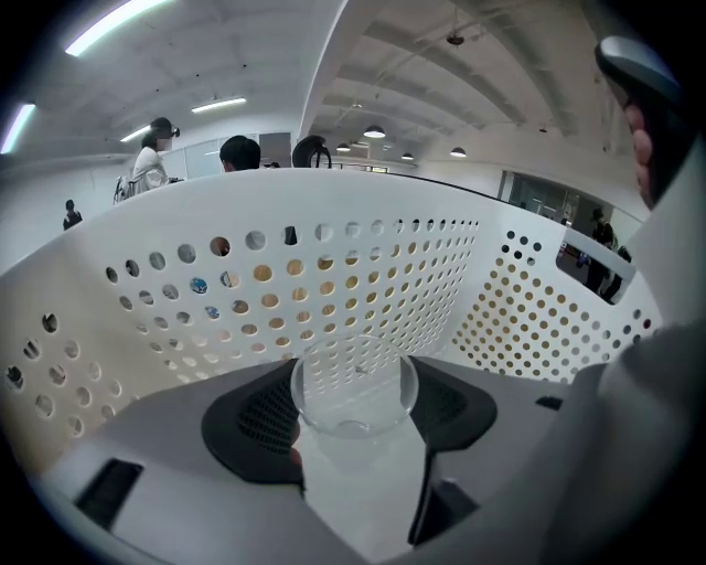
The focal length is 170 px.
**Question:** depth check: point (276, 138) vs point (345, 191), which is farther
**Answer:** Point (276, 138)

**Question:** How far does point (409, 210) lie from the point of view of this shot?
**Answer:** 0.10 meters

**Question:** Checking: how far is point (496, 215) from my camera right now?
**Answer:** 0.14 meters

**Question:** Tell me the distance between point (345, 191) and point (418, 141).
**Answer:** 8.00 meters

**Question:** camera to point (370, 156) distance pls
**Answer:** 5.72 meters

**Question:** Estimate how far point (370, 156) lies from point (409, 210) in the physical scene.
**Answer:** 7.40 meters

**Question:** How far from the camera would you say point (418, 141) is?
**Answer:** 5.32 meters

